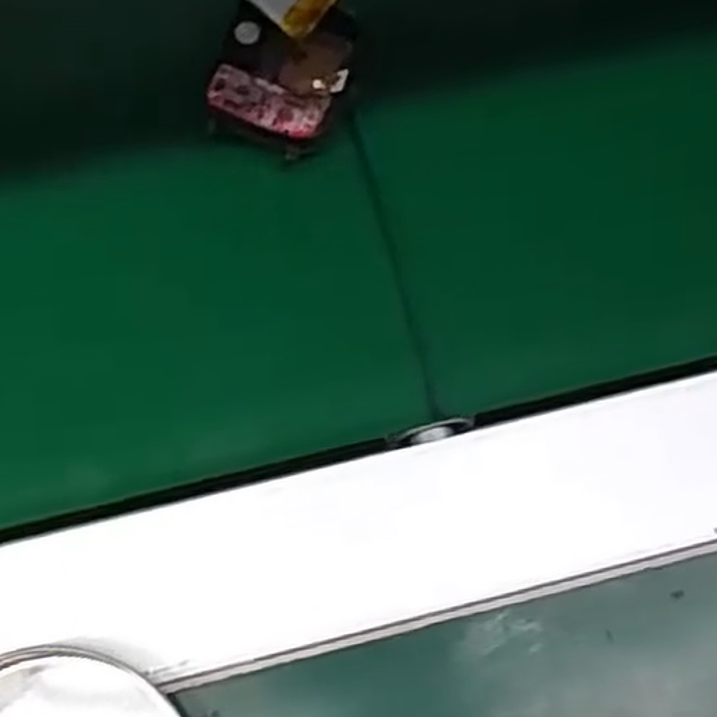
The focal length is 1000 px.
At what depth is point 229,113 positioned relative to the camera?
266 mm

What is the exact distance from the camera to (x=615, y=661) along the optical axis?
0.760ft

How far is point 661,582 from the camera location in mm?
235

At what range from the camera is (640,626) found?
0.23 m

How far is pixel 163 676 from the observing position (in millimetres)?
221

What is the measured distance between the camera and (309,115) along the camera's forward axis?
0.889ft

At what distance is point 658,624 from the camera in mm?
232
